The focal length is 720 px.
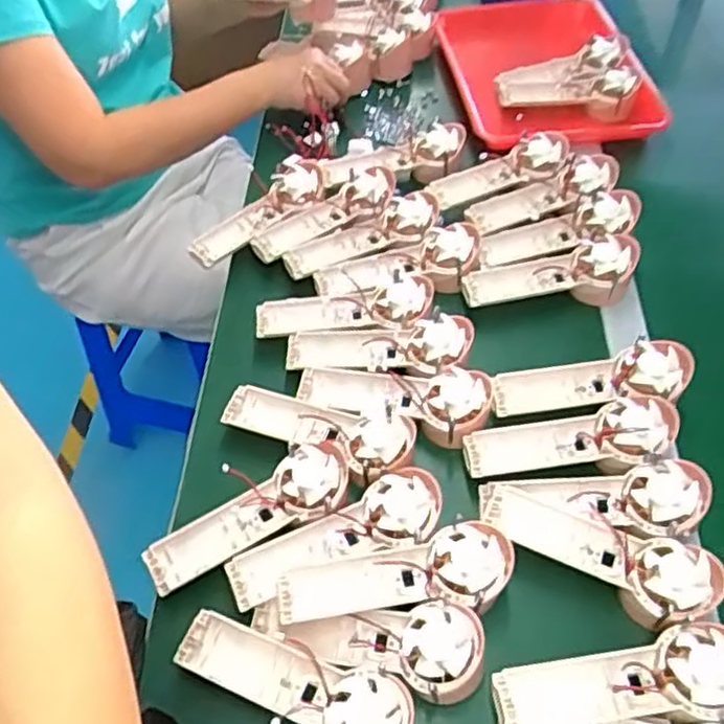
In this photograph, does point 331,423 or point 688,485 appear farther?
point 331,423

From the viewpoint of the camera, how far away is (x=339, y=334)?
27.95 inches

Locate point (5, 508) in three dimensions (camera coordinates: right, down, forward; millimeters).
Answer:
(-132, 54, 268)

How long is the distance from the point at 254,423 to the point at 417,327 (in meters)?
0.178

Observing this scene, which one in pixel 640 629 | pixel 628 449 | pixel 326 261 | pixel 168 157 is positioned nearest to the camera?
pixel 640 629

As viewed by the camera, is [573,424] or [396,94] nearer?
[573,424]

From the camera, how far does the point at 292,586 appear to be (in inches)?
21.16

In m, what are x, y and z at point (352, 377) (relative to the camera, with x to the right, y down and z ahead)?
(-0.009, 0.014, 0.682)

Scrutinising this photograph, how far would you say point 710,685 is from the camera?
485mm

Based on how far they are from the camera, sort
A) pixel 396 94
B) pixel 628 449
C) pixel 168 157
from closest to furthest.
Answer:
pixel 628 449, pixel 168 157, pixel 396 94

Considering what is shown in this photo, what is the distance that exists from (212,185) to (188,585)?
774 millimetres

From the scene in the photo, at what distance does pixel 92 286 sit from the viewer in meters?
1.059

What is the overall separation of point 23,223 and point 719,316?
0.895 m

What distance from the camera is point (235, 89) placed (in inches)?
36.27

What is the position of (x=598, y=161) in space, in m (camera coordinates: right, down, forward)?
(0.276, -0.233, 0.841)

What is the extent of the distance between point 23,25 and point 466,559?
71.1 cm

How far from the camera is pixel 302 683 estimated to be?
51.4 cm

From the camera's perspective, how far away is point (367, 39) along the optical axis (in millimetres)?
1015

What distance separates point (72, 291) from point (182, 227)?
0.191 m

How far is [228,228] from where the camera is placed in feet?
2.681

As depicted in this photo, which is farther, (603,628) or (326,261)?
(326,261)

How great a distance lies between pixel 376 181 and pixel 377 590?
1.544 feet

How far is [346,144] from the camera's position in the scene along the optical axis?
91.3 centimetres
